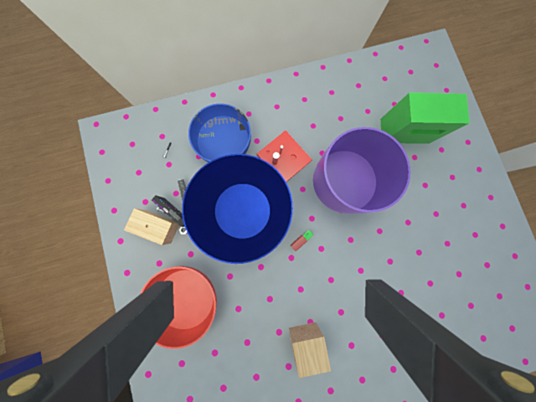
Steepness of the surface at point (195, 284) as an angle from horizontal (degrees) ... 0
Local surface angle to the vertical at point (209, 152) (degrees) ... 90
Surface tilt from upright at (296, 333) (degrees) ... 0
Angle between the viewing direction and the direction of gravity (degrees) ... 7
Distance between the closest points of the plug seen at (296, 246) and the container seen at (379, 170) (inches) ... 2
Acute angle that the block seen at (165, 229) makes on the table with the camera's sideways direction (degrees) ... 21
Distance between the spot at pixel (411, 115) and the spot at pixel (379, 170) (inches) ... 4
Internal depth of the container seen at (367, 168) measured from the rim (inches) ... 3
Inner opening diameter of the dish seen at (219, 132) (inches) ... 4
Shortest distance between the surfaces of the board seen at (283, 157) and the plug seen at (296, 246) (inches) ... 4
